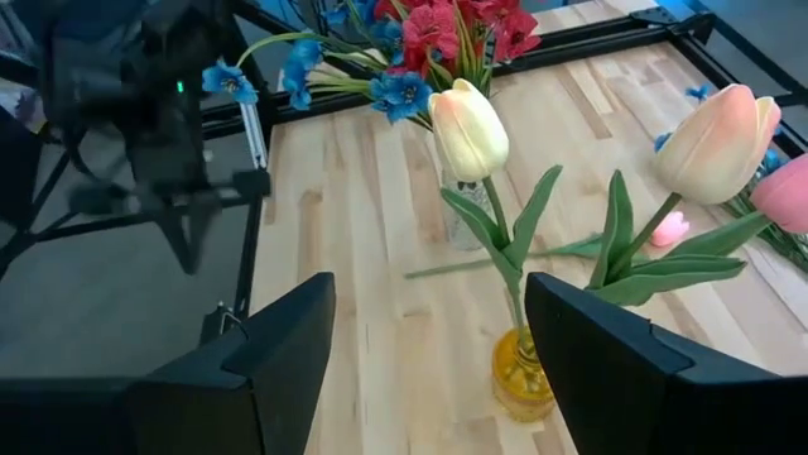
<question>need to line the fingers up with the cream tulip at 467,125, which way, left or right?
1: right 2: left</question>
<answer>1: right</answer>
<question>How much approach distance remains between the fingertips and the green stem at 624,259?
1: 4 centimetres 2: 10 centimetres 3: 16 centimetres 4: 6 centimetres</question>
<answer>2: 10 centimetres</answer>
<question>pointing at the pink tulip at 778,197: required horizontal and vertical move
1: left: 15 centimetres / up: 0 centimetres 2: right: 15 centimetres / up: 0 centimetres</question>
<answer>2: right: 15 centimetres / up: 0 centimetres</answer>
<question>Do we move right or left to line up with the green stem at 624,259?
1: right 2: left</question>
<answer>1: right</answer>
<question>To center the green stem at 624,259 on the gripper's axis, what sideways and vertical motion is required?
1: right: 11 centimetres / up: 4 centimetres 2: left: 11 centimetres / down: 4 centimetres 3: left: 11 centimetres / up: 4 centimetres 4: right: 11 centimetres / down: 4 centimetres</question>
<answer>4: right: 11 centimetres / down: 4 centimetres</answer>
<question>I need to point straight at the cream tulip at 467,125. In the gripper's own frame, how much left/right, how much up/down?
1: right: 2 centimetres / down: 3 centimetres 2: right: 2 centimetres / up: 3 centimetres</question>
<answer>2: right: 2 centimetres / up: 3 centimetres</answer>
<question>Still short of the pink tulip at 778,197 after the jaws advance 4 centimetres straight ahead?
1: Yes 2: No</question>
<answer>1: Yes</answer>
